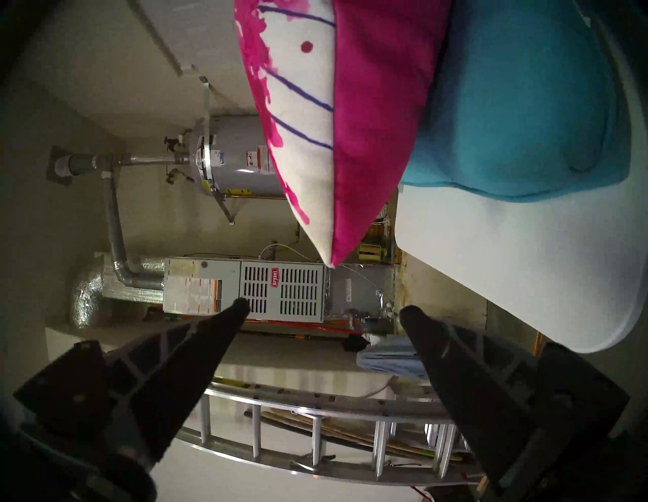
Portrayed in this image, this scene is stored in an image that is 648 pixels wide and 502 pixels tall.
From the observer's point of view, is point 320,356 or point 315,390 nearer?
point 315,390

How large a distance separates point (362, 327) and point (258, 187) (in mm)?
1238

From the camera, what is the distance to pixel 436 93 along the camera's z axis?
0.174m

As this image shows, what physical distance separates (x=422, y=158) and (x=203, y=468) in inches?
78.57

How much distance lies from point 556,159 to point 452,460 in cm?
178.0

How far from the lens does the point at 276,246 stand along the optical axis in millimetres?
2094

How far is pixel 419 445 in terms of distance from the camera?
4.064 ft

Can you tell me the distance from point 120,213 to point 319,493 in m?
2.850

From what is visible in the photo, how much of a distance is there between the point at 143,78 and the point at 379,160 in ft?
6.701

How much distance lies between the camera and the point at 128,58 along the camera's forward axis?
3.749 feet

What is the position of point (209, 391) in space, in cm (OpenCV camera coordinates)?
(-54.8, 69.0, 111.0)

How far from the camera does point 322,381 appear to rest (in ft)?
4.480

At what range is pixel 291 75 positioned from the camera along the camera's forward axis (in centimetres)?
11.4

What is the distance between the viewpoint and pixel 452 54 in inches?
5.65

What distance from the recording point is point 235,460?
41.91 inches

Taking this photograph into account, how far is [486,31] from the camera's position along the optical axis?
10.6 cm

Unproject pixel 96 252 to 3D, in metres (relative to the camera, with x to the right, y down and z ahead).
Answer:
(-2.068, 0.030, 1.952)

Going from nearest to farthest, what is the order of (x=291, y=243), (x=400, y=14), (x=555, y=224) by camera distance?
1. (x=400, y=14)
2. (x=555, y=224)
3. (x=291, y=243)

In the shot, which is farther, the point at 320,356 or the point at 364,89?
the point at 320,356

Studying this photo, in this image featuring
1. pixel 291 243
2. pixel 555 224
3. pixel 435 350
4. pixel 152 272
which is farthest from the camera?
pixel 291 243

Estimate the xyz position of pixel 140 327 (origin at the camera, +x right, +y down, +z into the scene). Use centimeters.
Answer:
(-149.9, 64.1, 183.4)

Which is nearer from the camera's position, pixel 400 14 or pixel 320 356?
pixel 400 14

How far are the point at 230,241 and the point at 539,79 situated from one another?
7.352 feet
